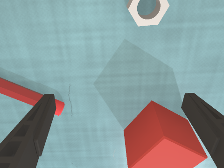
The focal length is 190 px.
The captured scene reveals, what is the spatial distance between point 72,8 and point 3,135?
129 mm

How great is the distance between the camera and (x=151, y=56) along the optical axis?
0.130 m

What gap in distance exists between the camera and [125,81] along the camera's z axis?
0.459 feet

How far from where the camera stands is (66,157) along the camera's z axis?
7.26 inches

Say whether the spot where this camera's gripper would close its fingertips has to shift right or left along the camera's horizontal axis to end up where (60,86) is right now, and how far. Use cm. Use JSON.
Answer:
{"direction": "left", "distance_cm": 4.2}

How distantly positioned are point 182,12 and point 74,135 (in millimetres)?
128

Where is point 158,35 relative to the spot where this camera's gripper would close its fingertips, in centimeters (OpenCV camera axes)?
(2.6, -3.9, 2.6)

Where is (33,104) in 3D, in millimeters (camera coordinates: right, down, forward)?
(-57, 15, 136)

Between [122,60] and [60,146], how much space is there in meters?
0.103

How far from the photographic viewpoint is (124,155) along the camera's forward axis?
185mm

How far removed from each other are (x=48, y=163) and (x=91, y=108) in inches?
3.31

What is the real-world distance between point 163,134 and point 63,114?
80 mm

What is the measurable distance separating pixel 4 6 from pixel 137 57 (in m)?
0.088

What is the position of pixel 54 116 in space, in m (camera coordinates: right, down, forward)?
(-0.047, 0.027, 0.156)

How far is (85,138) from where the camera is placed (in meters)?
0.170

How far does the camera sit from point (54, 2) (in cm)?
11.0

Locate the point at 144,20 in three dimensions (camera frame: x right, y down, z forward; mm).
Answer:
(18, -36, 107)

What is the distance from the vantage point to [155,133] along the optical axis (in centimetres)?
12.6

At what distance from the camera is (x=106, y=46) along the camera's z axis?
12.5 centimetres

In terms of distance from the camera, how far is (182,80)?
0.141 meters
